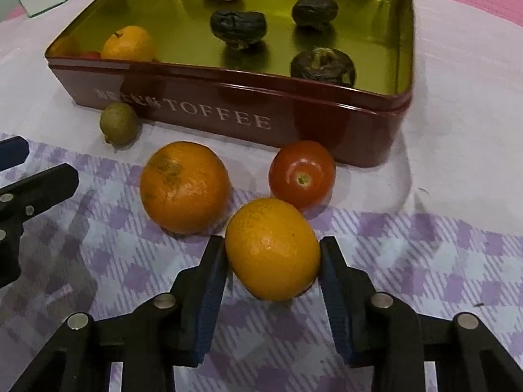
gripper opening for the round fruit at x=272, y=248 (cm) = 3
depth order the small green-brown fruit at x=120, y=124 vs the worktop at x=491, y=275 - farther = small green-brown fruit
spatial distance the small green-brown fruit at x=120, y=124 to the worktop at x=491, y=275 (cm) = 22
range to the red tomato at x=303, y=175 (cm) = 12
